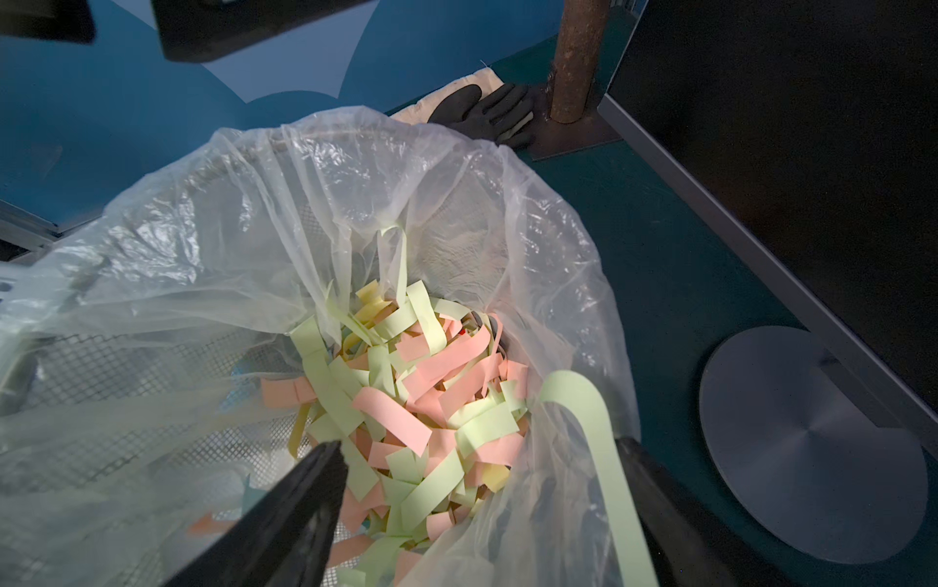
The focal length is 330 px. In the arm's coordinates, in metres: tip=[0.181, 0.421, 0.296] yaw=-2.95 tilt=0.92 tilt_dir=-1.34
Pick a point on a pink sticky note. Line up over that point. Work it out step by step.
Pink sticky note: pixel (373, 400)
Going straight down, the gripper lands at: (483, 452)
Error right in the picture ≈ -0.091 m
Error up in the picture ≈ 0.035 m
Picture right, in the arm's axes = (cos(yaw), sin(yaw)) = (cos(-2.95), sin(-2.95)) = (-0.982, -0.190)
Picture up, in the arm's axes = (-sin(yaw), cos(yaw)) = (0.190, -0.982)
Move = error right × picture right + error up × picture up = -0.091 × (-0.982, -0.190) + 0.035 × (0.190, -0.982) = (0.096, -0.017) m
Goal = tip + move = (0.181, 0.421) + (0.096, -0.017) = (0.277, 0.404) m
Length of the move = √(0.096² + (-0.017)²) = 0.097 m
Lined up to begin with (within 0.02 m)? 0.097 ≥ 0.02, so no
